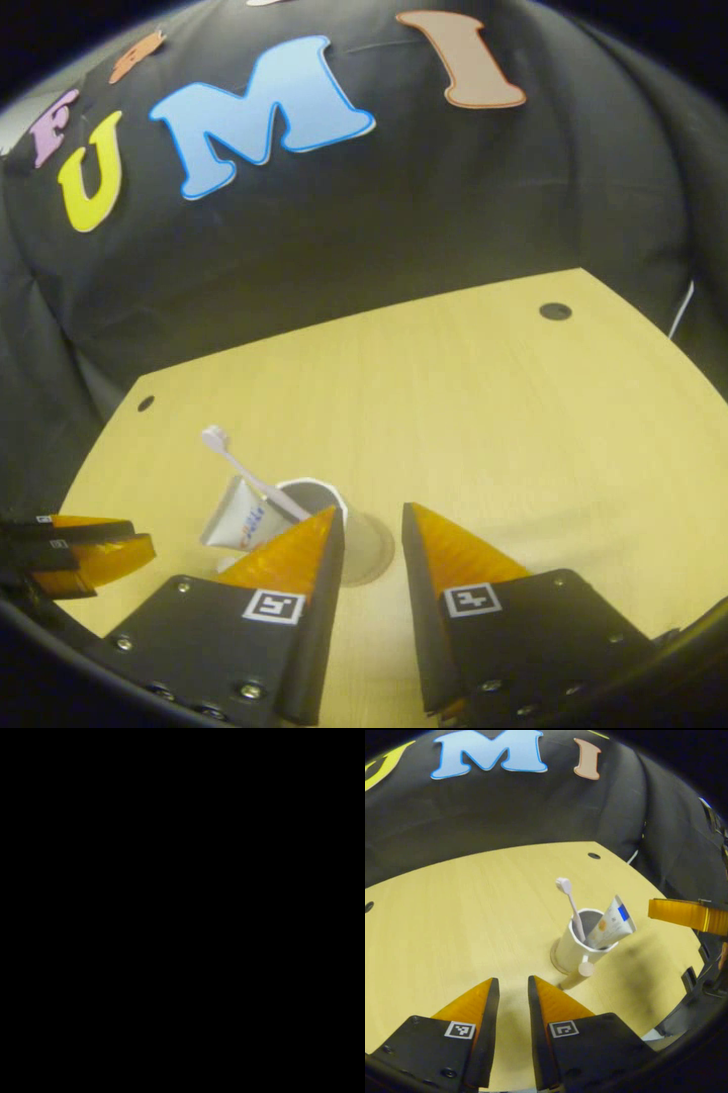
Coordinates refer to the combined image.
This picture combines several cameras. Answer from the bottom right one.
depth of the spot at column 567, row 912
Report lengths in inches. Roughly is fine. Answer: Depth: 16 inches.
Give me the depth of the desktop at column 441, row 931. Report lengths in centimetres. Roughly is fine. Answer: About 31 centimetres from the camera.
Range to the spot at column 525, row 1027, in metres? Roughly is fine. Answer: I'd say 0.20 metres.
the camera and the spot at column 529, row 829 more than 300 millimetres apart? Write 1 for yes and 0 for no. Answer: 1
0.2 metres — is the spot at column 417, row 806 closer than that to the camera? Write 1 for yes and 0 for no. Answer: 0
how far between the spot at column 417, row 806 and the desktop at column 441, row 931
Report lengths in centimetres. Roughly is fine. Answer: About 46 centimetres apart.
